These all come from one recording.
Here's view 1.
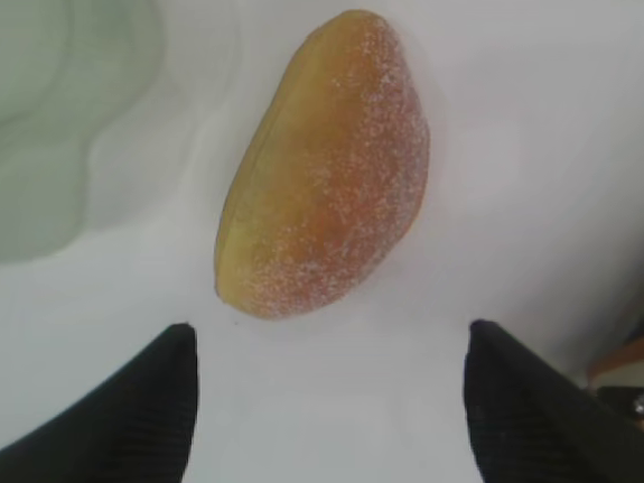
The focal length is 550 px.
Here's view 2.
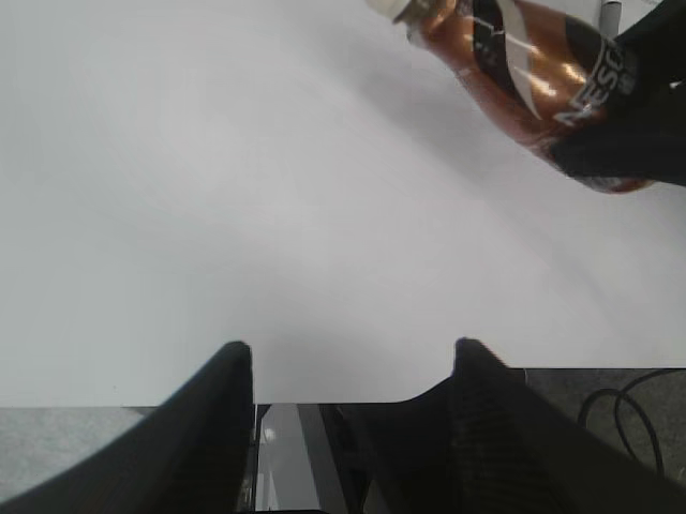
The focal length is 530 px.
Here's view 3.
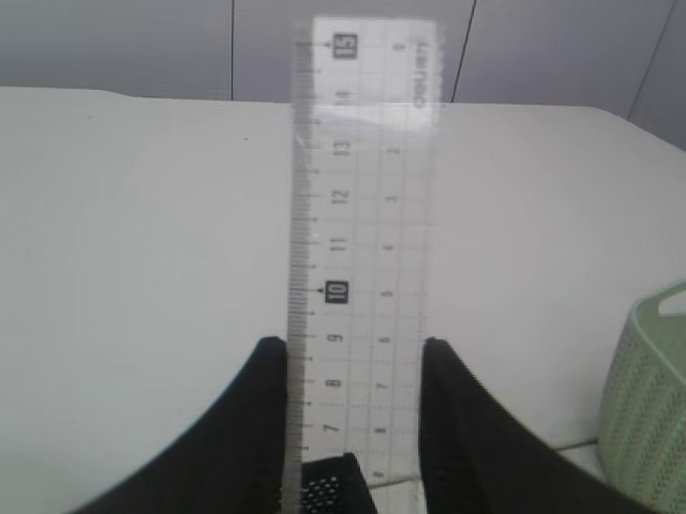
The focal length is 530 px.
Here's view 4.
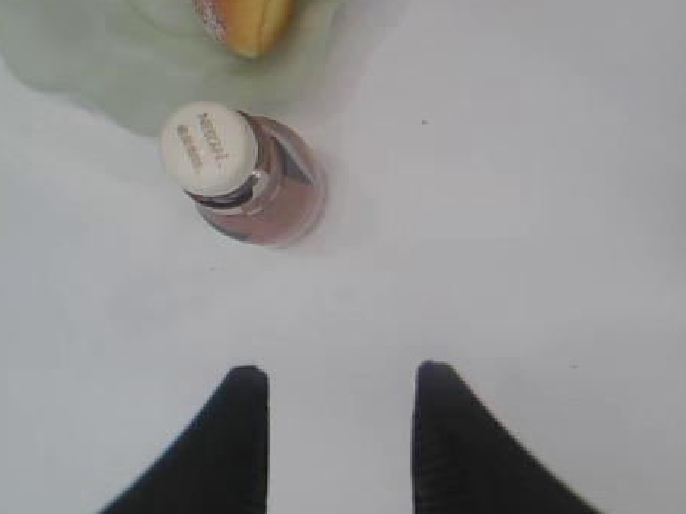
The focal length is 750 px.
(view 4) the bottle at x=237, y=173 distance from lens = 25.1 cm
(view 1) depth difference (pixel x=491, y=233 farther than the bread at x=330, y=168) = 5.6 cm
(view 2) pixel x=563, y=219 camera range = 37.4 cm
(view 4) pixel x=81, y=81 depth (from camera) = 37.5 cm
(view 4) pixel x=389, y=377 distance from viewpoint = 40.5 cm
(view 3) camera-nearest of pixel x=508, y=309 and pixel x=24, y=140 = Pixel x=508, y=309
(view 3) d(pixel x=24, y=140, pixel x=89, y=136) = 6.1 cm
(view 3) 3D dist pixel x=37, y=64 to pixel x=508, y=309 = 71.4 cm
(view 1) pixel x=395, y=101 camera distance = 17.5 cm
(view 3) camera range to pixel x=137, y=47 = 77.0 cm
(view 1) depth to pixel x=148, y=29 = 23.4 cm
